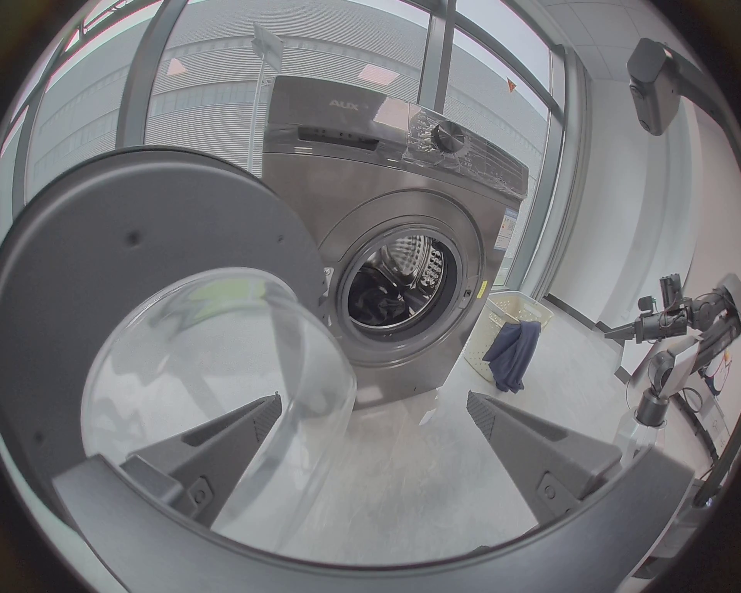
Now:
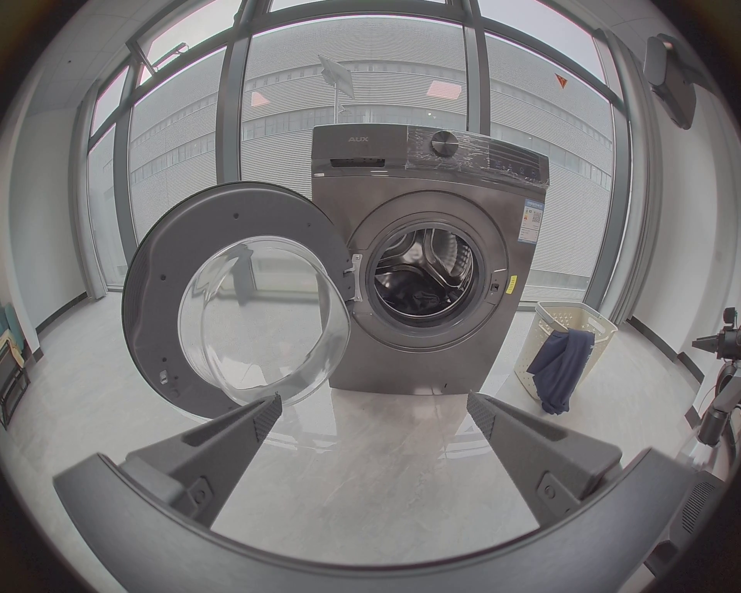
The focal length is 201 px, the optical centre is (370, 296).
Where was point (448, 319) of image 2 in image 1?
[418, 326]
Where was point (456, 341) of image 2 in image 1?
[428, 348]
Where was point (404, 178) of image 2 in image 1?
[397, 171]
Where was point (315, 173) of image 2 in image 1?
[270, 146]
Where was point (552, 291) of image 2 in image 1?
hidden
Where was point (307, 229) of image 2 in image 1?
[278, 247]
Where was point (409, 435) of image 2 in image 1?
[393, 448]
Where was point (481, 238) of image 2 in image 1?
[462, 245]
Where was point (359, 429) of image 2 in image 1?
[342, 458]
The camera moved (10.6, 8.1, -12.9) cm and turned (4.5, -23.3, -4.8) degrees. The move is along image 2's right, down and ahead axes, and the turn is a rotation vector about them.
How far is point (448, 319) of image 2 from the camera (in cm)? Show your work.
In image 1: (418, 326)
Lens distortion: small
With the camera's turn undone = (418, 326) rotated by (-4.5, 23.3, 4.8) degrees = (517, 360)
Disparity in x = 517 - 448 = 69 px
Pixels from centre = 517 - 370 = 147 px
Depth = (focal length * move right - pixels from centre * move ahead) / disparity = (201 * 10.6 - 147 * (-12.9)) / 69 = (2130.6 - (-1896.3)) / 69 = 4026.9 / 69 = 58.4 cm
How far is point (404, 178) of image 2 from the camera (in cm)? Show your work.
In image 1: (397, 171)
Lens distortion: too large to triangulate
Depth by eye ≈ 39.6 cm
